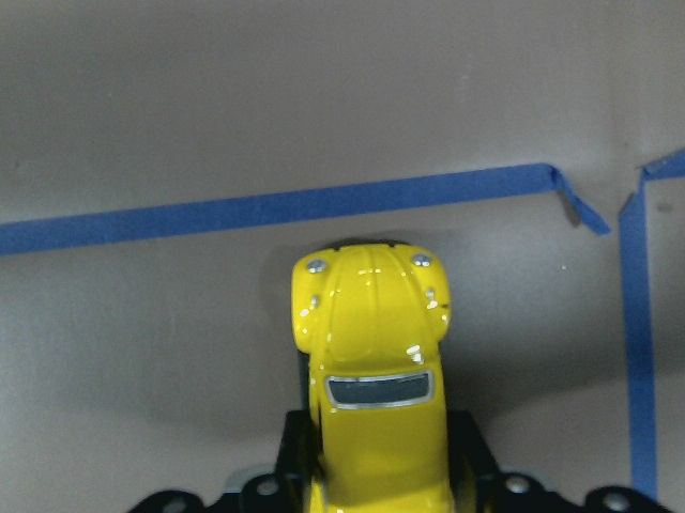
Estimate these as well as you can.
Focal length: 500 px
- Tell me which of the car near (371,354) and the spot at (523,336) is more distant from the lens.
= spot at (523,336)
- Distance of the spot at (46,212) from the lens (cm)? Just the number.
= 16.2
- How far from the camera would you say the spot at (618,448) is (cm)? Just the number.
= 18.4
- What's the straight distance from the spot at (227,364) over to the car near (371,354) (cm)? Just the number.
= 5.9
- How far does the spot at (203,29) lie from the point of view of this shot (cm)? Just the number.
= 15.9
